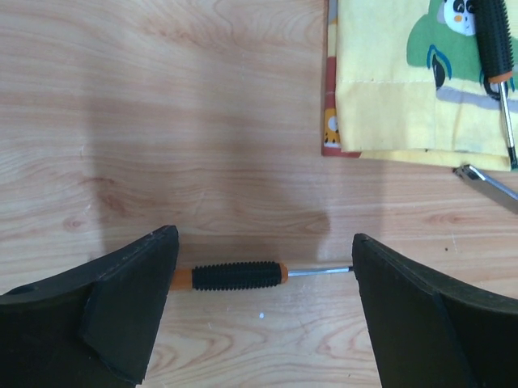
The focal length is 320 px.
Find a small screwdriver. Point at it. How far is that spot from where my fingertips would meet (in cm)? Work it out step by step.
Where the fingertips would meet: at (262, 236), depth: about 14.9 cm
Small screwdriver: at (256, 274), depth: about 15.3 cm
Ahead = object depth - fingertip depth = 15.3 - 14.9 = 0.4 cm
Right of the fingertips: about -0.3 cm
Down from the fingertips: about 1.9 cm
Distance = sqrt(ahead^2 + right^2 + down^2) = sqrt(0.4^2 + (-0.3)^2 + 1.9^2) = 2.0 cm
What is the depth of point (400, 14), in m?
0.15
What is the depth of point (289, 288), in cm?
16.9
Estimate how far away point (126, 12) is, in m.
0.14
